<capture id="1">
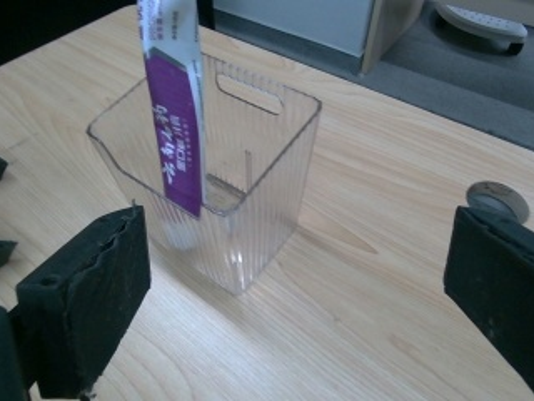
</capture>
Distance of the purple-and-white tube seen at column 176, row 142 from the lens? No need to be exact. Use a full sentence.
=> The distance between the lens and the purple-and-white tube seen at column 176, row 142 is 24 cm.
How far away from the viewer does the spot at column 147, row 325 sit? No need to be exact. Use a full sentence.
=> The distance from the camera to the spot at column 147, row 325 is 25 cm.
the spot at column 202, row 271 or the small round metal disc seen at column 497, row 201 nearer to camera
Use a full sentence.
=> Of the spot at column 202, row 271 and the small round metal disc seen at column 497, row 201, nearest the camera position is the spot at column 202, row 271.
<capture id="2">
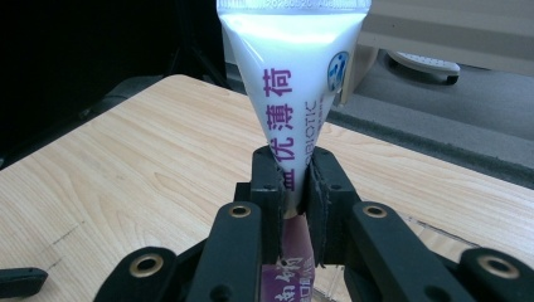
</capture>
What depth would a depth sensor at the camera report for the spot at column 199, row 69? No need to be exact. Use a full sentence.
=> The estimated depth of the spot at column 199, row 69 from the camera is 141 cm.
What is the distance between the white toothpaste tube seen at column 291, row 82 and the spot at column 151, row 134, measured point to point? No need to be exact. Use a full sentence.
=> The white toothpaste tube seen at column 291, row 82 and the spot at column 151, row 134 are 32 cm apart.
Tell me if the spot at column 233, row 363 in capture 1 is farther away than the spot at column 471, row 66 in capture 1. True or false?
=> False
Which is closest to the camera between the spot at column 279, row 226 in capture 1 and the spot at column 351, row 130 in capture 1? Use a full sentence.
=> Looking at the spot at column 279, row 226 in capture 1 and the spot at column 351, row 130 in capture 1, the camera sits closer to the spot at column 279, row 226 in capture 1.
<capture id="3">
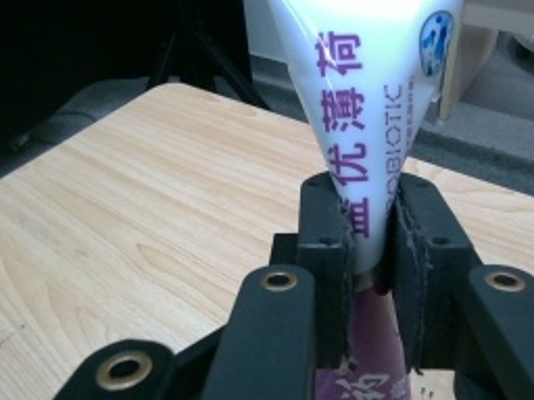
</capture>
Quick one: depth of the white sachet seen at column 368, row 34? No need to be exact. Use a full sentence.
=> In camera coordinates, the white sachet seen at column 368, row 34 has a depth of 7 cm.
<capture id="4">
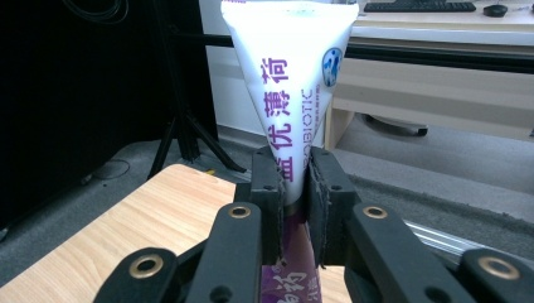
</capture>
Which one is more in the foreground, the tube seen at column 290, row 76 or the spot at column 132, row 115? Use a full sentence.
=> Between the spot at column 132, row 115 and the tube seen at column 290, row 76, the nearer to the camera turns out to be the tube seen at column 290, row 76.
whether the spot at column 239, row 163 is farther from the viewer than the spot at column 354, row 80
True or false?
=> True
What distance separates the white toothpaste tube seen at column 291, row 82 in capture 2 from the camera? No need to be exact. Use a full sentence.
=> The white toothpaste tube seen at column 291, row 82 in capture 2 appears at a camera distance of 8 cm.
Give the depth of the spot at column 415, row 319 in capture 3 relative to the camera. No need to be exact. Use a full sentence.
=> The z-distance from the camera to the spot at column 415, row 319 in capture 3 is 8 cm.
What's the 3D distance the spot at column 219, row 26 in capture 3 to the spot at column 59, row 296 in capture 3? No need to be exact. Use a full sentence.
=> The 3D distance between the spot at column 219, row 26 in capture 3 and the spot at column 59, row 296 in capture 3 comes to 123 cm.
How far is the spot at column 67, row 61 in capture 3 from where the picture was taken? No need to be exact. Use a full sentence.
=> The spot at column 67, row 61 in capture 3 appears at a camera distance of 145 cm.
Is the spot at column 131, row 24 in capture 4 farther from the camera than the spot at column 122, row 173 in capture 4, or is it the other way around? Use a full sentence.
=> When the spot at column 131, row 24 in capture 4 and the spot at column 122, row 173 in capture 4 are compared by camera distance, the farther is the spot at column 122, row 173 in capture 4.
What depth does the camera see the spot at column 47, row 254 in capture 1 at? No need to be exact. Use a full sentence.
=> Relative to the camera, the spot at column 47, row 254 in capture 1 sits at a depth of 28 cm.
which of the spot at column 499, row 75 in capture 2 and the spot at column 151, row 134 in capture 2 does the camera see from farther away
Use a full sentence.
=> Out of the spot at column 499, row 75 in capture 2 and the spot at column 151, row 134 in capture 2, the one further from the camera is the spot at column 499, row 75 in capture 2.
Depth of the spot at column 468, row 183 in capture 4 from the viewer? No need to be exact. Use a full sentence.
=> The estimated depth of the spot at column 468, row 183 in capture 4 from the camera is 133 cm.
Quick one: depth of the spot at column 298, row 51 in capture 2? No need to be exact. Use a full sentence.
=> The distance between the lens and the spot at column 298, row 51 in capture 2 is 7 cm.
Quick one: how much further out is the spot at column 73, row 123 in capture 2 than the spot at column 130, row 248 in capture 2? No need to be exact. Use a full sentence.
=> Depth-wise, the spot at column 73, row 123 in capture 2 exceeds the spot at column 130, row 248 in capture 2 by 111 cm.
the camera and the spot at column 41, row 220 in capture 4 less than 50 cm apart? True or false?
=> False
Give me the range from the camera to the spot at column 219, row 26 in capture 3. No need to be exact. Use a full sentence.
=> The spot at column 219, row 26 in capture 3 lies at roughly 139 cm from the camera.
